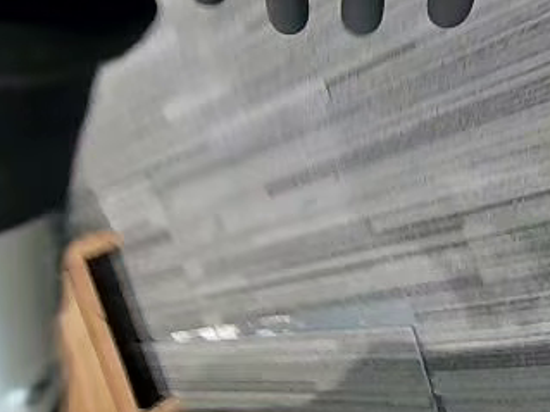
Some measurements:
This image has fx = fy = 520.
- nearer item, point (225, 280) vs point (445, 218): point (445, 218)
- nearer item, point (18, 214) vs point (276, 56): point (18, 214)
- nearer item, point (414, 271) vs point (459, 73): point (459, 73)
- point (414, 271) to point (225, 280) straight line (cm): 34.2
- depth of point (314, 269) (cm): 79.2
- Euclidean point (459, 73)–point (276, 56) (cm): 27.2
